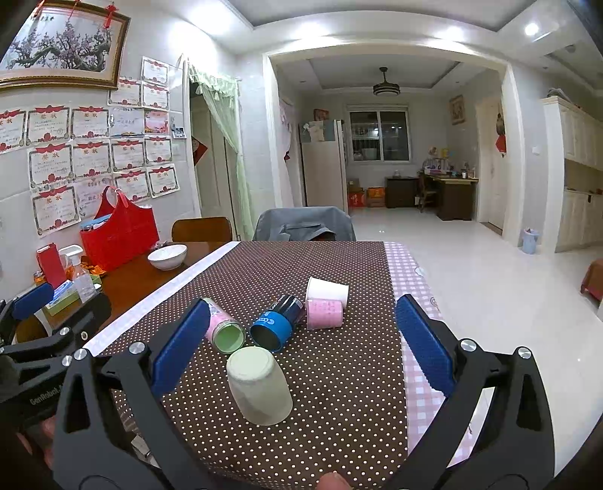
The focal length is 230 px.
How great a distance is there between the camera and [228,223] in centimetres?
117.4

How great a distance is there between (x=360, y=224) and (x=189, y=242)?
9.730ft

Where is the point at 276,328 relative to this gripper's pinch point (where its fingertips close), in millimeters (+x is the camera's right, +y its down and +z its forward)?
(-44, 123, 235)

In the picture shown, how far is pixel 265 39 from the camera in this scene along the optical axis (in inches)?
74.87

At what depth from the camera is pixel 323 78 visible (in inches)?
140.84

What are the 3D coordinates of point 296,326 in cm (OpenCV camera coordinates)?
(-1.2, 18.7, 44.4)

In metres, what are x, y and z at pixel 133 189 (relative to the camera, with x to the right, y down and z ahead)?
(-0.994, -0.258, 1.088)

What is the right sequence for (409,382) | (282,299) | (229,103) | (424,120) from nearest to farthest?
(409,382), (282,299), (229,103), (424,120)

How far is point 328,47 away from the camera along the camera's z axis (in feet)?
6.380

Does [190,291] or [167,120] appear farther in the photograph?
[167,120]

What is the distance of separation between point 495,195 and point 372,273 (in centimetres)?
366.3

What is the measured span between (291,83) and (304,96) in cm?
84.9

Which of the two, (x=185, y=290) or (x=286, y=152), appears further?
(x=286, y=152)

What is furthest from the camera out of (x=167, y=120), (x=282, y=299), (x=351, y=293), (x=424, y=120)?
(x=424, y=120)

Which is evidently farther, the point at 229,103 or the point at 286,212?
the point at 229,103

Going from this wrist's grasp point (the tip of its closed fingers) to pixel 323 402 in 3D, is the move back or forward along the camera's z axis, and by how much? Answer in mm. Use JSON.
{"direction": "forward", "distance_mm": 136}

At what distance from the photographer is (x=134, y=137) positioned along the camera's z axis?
1043 mm

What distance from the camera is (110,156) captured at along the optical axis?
2.925 feet

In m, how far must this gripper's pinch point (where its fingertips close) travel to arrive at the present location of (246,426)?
0.255

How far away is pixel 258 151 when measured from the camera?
244.4cm

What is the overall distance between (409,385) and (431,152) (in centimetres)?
519.3

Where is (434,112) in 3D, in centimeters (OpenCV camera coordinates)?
(286.8, -262.8, 395.6)

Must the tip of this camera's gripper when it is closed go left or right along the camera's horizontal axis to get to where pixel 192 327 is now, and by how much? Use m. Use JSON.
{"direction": "left", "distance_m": 0.051}

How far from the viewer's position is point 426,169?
427.6 cm

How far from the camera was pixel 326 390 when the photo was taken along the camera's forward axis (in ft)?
0.939

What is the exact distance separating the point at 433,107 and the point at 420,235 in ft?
10.504

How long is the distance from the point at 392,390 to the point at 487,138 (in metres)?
4.108
